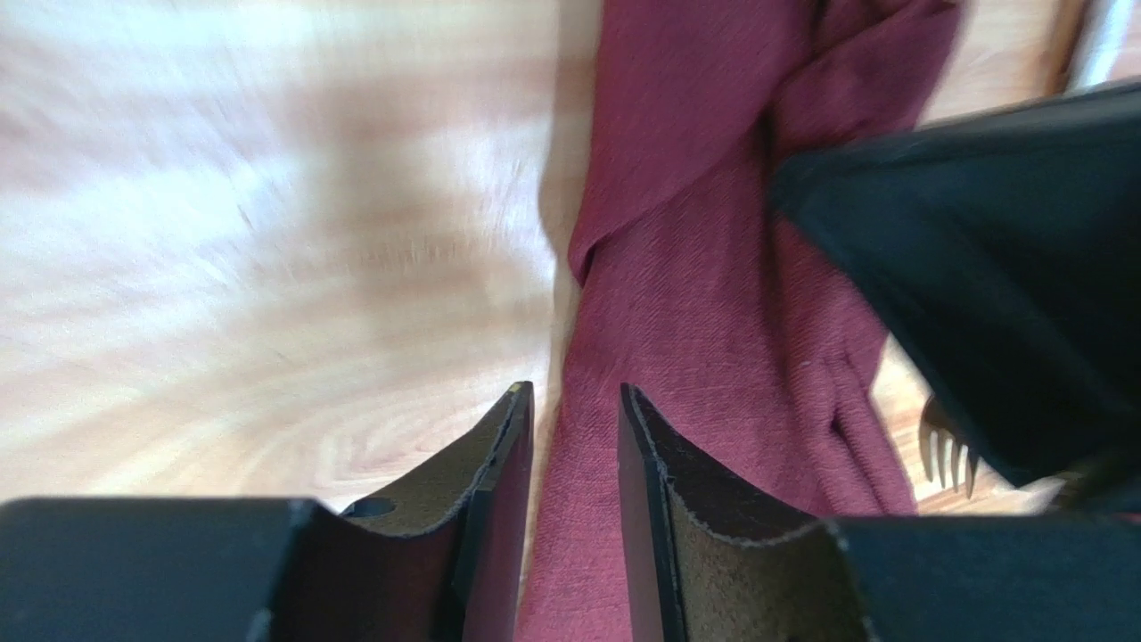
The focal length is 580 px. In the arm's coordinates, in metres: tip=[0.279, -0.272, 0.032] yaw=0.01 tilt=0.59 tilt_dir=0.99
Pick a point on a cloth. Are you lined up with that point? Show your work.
Cloth: pixel (726, 322)
Spot straight below the gripper: (549, 363)
Gap right in the picture ≈ 0.056 m
Gap up in the picture ≈ 0.006 m
Picture right, in the arm's axes = (cos(yaw), sin(yaw)) = (cos(0.01), sin(0.01)) = (1.000, 0.010)
Picture up, in the arm's axes = (-sin(yaw), cos(yaw)) = (-0.010, 1.000)
Move = gap right · picture right + gap up · picture up = 0.056 · (1.000, 0.010) + 0.006 · (-0.010, 1.000) = (0.056, 0.007) m
New position = tip + move = (0.279, -0.272) + (0.056, 0.007) = (0.335, -0.265) m
Distance to move = √(0.056² + 0.007²) = 0.056 m
Lined up (within 0.02 m)? 0.056 ≥ 0.02, so no
